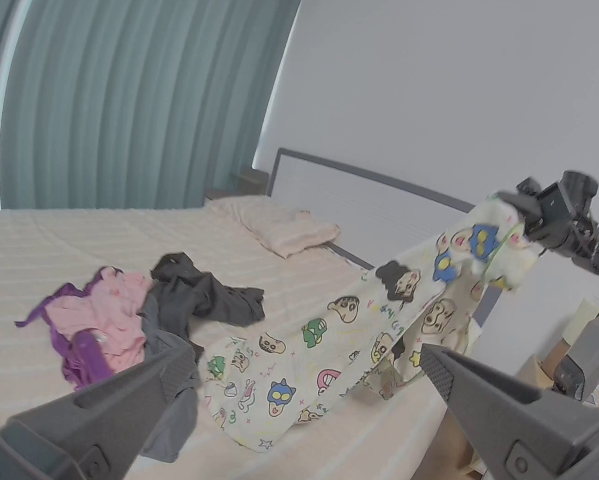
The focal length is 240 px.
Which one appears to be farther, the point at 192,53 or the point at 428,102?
the point at 192,53

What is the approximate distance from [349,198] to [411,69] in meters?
0.725

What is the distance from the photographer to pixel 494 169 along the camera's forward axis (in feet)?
2.420

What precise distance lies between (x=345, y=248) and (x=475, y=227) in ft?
3.319

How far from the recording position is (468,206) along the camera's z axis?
0.828 metres

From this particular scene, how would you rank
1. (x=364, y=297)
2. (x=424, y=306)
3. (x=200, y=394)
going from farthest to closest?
(x=200, y=394), (x=364, y=297), (x=424, y=306)

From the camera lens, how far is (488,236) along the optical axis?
0.214 meters

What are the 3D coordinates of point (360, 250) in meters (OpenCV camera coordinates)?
(0.305, 0.055, 1.176)

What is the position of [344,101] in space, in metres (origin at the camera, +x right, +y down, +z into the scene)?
(0.253, -0.779, 1.213)

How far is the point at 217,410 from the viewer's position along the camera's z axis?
0.358 m

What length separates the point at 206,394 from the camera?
0.384 metres

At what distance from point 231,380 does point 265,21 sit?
81.26 inches

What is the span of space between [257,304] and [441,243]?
0.492m

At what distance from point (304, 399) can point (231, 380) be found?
15.7 centimetres

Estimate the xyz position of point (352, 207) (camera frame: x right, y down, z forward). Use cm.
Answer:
(27.1, -16.4, 120.0)

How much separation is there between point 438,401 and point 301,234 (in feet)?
2.776

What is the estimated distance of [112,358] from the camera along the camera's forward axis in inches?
12.34

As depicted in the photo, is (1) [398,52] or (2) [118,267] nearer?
(2) [118,267]

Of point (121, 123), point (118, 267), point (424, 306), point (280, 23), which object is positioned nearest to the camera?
point (424, 306)

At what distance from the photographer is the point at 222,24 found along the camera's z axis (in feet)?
3.899

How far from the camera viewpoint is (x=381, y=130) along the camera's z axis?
3.539 feet

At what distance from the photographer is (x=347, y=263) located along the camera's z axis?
3.781 ft

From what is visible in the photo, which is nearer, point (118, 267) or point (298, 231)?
point (118, 267)
